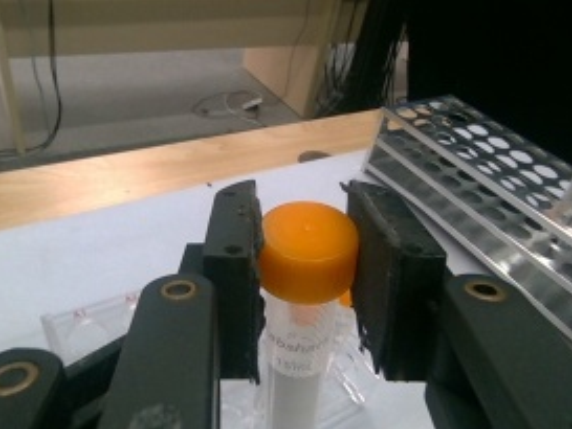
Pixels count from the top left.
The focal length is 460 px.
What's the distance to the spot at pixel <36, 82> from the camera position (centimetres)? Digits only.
175.9
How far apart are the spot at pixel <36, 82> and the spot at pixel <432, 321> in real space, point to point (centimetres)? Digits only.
204.5
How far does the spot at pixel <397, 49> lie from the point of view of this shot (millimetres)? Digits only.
1531
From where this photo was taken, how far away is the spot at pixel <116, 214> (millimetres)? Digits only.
355
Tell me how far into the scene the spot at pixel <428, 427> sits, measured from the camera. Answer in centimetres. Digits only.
27.0
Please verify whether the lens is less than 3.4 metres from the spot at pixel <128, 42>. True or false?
True.
